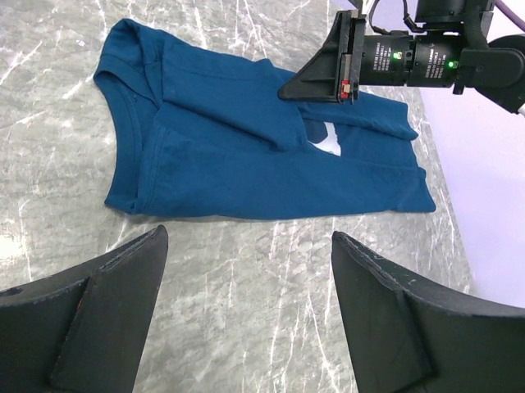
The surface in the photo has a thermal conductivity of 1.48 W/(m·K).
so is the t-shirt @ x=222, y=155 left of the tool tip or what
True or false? true
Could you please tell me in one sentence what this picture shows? A blue piece of fabric, apparently a garment, lies on a grey marbled surface with black gripper parts around it.
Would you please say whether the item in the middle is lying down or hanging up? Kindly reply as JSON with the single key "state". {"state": "lying down"}
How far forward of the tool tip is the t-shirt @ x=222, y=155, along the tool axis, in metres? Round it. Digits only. 0.19
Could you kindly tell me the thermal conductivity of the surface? The surface has a thermal conductivity of 1.48 W/(m·K).
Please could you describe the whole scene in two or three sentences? A dark blue piece of cloth, loosely folded, is spread across a grey surface with a marbled pattern. Two dark gripper fingers reach in from the bottom edge, and a black robotic device with cables enters from the upper right. Beyond the edge of the surface on the right is a plain pale lavender area.
